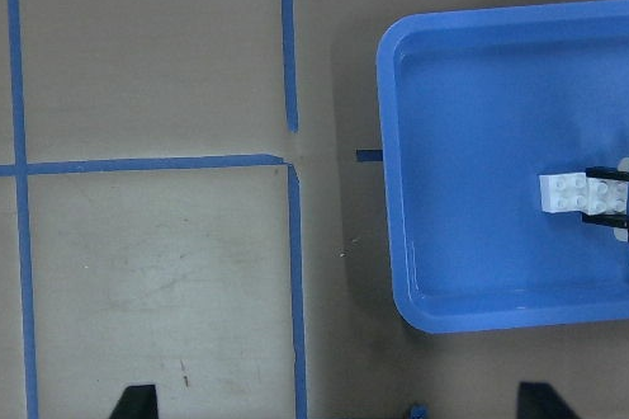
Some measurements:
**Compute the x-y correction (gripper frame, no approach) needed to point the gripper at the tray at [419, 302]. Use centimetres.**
right by 9.0 centimetres, down by 8.6 centimetres

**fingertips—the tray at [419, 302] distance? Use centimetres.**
35.5 centimetres

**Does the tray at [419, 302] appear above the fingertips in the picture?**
yes

